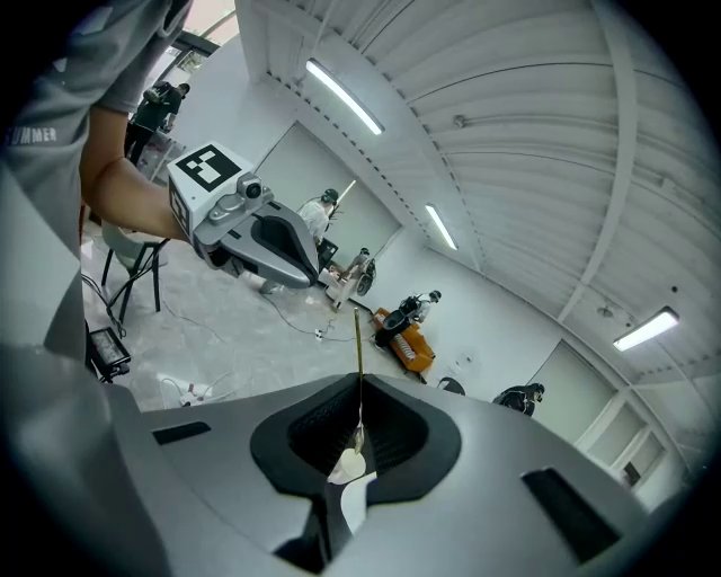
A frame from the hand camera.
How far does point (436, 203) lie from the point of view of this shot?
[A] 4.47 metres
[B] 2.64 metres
B
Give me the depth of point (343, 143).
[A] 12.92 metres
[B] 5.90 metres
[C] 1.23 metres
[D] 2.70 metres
D
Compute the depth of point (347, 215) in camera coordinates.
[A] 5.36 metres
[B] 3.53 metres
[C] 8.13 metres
B
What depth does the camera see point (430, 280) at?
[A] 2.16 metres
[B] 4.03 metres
B
